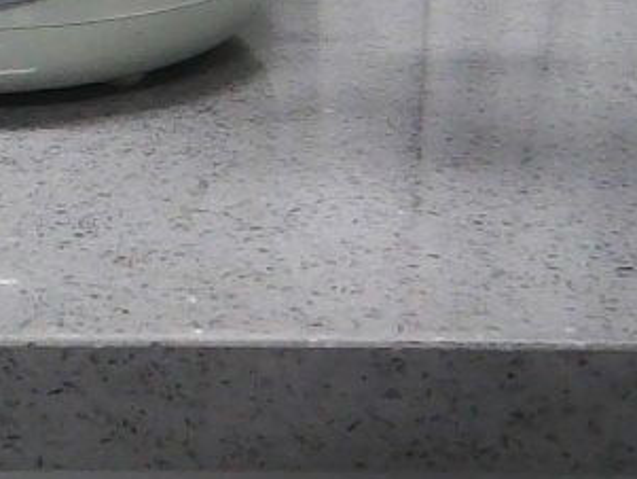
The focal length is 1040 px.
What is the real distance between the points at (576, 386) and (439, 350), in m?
0.036
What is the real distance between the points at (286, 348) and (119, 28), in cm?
15.7
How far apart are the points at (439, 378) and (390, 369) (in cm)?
1.2
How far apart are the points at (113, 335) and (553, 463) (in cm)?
11.6
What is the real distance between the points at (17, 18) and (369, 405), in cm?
17.8
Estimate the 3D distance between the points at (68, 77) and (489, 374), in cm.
18.7
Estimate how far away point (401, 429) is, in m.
0.259
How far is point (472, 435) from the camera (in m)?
0.260
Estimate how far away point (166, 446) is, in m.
0.262
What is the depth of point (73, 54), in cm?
36.3
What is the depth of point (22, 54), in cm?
35.6
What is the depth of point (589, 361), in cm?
25.1
